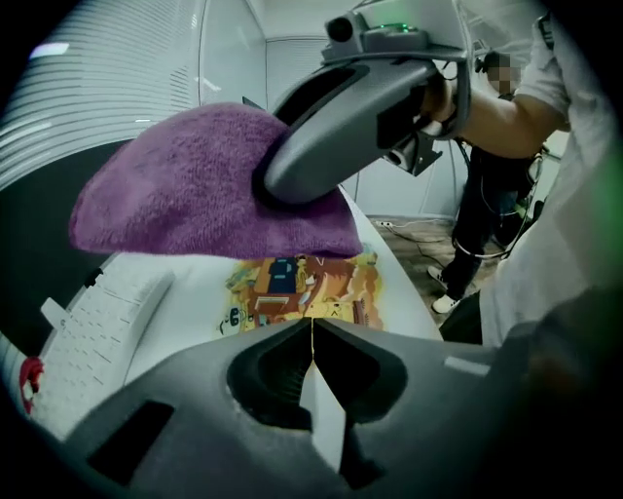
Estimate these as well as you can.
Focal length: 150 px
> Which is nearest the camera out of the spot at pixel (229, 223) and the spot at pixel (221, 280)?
spot at pixel (229, 223)
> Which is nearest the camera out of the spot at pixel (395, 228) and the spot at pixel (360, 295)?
spot at pixel (360, 295)
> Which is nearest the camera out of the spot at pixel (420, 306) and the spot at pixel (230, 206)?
spot at pixel (230, 206)
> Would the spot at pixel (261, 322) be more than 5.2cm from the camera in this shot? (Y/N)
Y
